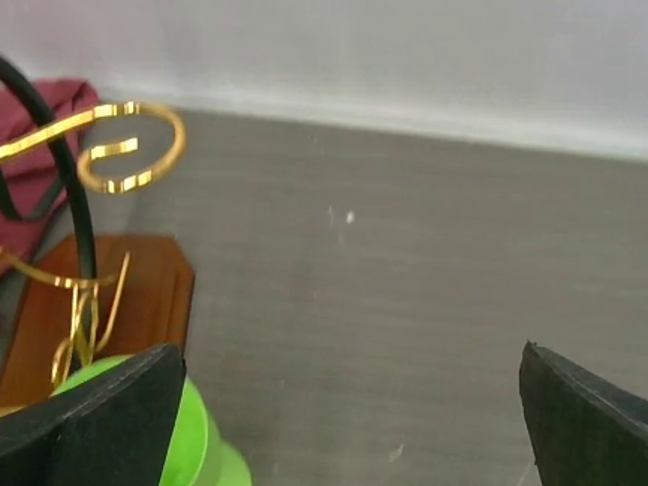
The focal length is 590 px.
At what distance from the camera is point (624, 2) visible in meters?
0.455

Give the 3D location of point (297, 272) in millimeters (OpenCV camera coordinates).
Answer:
(-22, 26, 501)

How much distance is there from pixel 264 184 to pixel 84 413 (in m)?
0.459

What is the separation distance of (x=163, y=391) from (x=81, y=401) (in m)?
0.034

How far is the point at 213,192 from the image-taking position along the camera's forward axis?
548 mm

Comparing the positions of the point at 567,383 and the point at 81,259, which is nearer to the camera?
the point at 567,383

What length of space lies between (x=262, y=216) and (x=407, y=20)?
0.208m

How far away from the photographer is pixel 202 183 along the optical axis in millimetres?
554

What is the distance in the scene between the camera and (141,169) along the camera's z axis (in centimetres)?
56.3

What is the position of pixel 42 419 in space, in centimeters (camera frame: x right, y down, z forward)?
(-4.6, 2.9, 9.6)

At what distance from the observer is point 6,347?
0.467 m

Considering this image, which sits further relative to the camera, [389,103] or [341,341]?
[389,103]

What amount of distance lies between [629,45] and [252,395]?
420mm

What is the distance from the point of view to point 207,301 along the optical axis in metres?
0.491

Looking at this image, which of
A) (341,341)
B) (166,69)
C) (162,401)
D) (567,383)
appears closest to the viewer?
(567,383)

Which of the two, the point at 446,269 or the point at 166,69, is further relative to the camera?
the point at 166,69

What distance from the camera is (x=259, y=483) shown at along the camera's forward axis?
41.4 cm

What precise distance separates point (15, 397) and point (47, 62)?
0.354 m

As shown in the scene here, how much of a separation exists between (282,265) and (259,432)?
0.143 m

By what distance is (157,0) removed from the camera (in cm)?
53.6

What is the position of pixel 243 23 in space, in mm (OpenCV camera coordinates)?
(-71, -194, 540)

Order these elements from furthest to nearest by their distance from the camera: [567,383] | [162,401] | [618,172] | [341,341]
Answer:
[618,172] → [341,341] → [162,401] → [567,383]

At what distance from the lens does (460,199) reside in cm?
53.4
